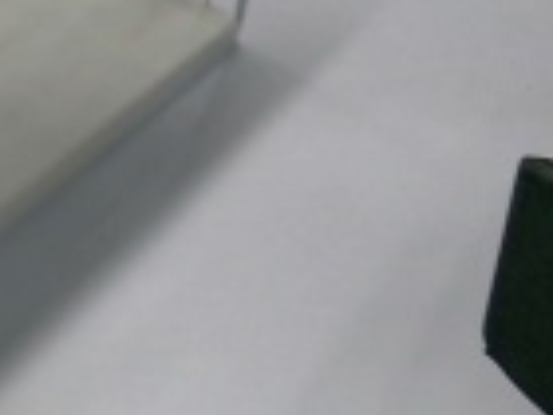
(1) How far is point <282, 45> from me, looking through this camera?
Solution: Approximately 426mm.
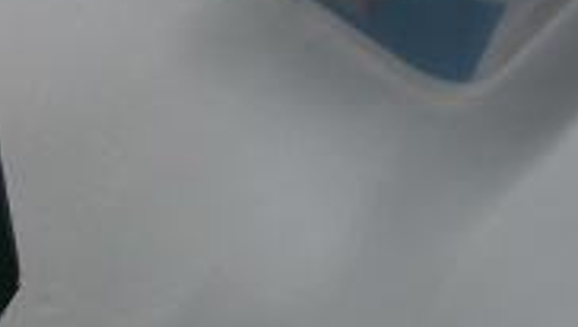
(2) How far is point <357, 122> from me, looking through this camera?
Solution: Approximately 172mm.
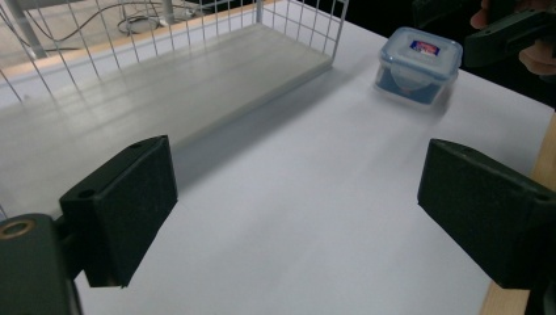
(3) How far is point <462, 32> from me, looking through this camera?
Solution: Approximately 529mm.
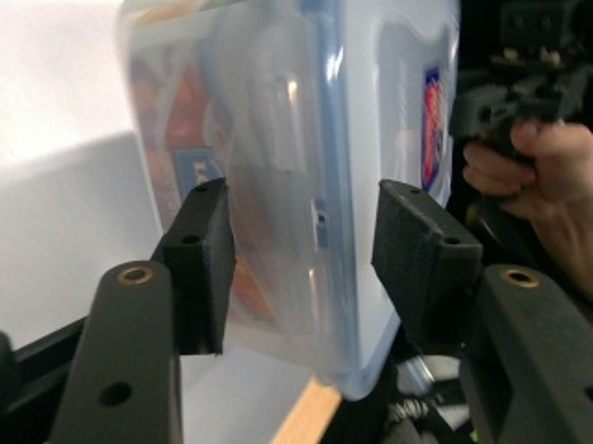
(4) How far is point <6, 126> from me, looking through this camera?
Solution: Approximately 125mm.
